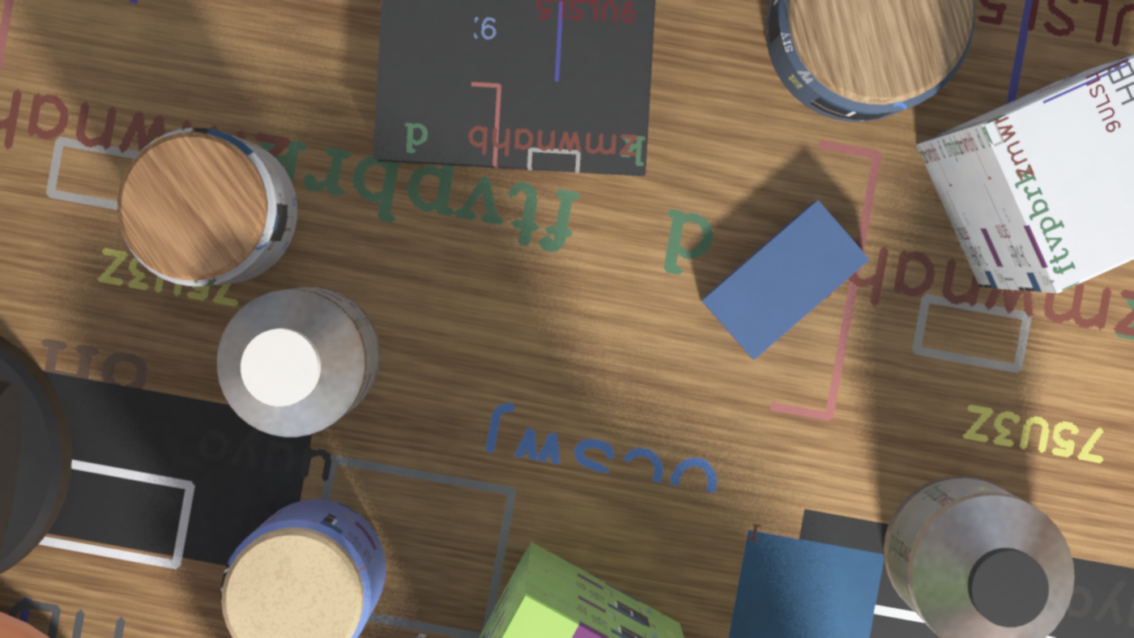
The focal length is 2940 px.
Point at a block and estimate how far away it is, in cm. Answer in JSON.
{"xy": [785, 279], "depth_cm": 126.9}
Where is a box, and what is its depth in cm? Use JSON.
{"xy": [1043, 182], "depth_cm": 108.7}
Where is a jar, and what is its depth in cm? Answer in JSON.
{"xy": [304, 575], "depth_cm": 117.0}
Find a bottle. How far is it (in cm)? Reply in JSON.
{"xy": [978, 561], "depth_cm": 115.2}
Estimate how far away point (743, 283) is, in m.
1.27
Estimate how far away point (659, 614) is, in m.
1.29
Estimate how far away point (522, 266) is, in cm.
129.3
